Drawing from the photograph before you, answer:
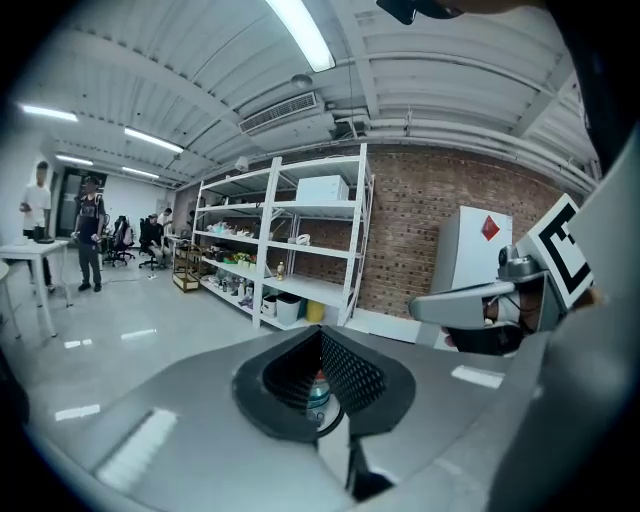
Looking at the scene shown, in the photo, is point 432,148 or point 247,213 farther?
point 247,213

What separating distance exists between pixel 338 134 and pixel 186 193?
5.278 meters

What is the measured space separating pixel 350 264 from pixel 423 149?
1.793m

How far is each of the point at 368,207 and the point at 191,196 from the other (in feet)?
17.036

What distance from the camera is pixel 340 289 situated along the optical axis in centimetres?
159.9

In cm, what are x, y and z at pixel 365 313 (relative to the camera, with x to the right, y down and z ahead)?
(57.2, 72.5, 173.2)

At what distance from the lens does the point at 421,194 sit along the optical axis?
4.903 feet

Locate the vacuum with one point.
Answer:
[316, 391]

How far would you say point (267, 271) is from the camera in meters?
1.674

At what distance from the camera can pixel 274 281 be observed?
1.552m

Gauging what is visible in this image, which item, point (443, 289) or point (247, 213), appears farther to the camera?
point (247, 213)

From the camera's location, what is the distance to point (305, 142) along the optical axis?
1927 millimetres

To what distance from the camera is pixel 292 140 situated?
1899 millimetres

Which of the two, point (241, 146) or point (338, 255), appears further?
point (241, 146)

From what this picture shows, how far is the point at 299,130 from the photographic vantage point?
1666 mm

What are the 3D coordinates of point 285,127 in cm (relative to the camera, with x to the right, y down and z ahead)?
(-43.6, -167.3, 161.9)

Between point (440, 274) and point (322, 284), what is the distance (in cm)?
124.0

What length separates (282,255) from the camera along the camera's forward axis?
87.00 inches
